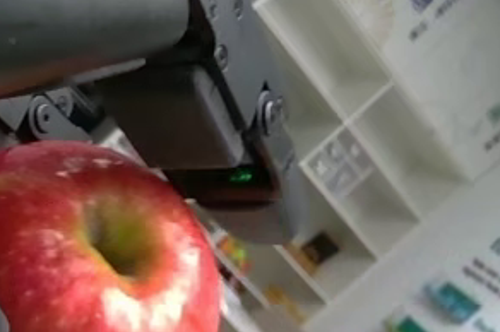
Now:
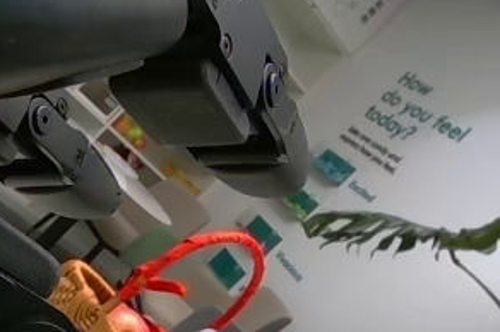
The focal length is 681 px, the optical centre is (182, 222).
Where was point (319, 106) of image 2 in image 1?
[438, 236]
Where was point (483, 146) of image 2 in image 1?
out of view
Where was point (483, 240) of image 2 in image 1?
out of view
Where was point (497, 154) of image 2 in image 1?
out of view
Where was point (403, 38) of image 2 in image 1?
out of view
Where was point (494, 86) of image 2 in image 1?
out of view
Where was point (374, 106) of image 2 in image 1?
out of view
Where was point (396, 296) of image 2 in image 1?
out of view
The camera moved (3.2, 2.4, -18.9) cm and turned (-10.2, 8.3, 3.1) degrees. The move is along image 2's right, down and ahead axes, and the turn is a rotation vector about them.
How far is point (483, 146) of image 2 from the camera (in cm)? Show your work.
Match in image 1: out of view, so can't triangulate
Depth ≈ 321.9 cm
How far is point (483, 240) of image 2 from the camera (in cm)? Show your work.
Match in image 1: out of view, so can't triangulate
Depth ≈ 197.0 cm
